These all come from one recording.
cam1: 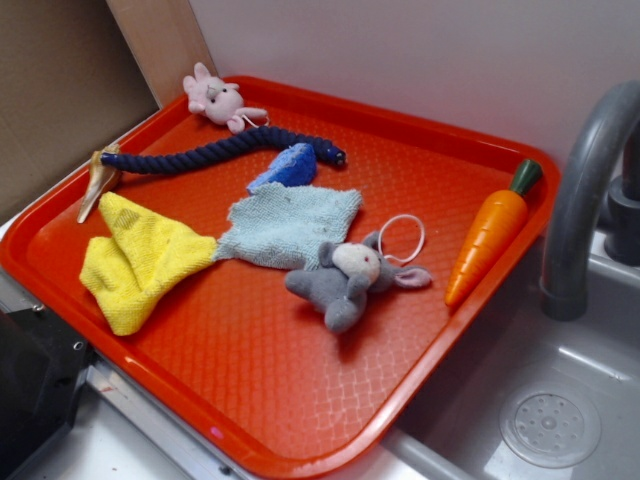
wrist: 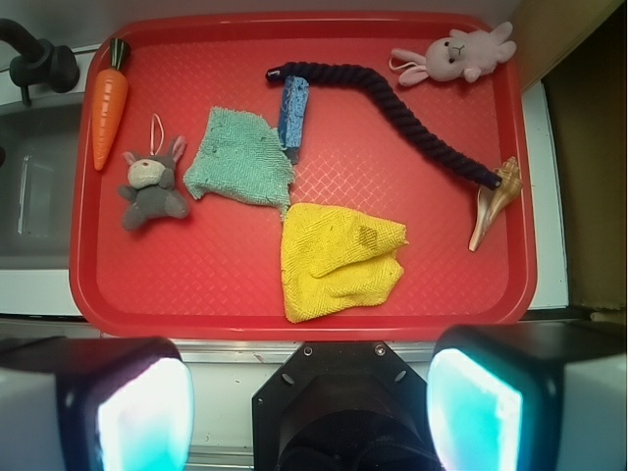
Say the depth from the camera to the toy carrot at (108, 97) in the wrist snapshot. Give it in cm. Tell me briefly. Looks like 29.1cm.
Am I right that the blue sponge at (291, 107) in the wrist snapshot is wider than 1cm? Yes
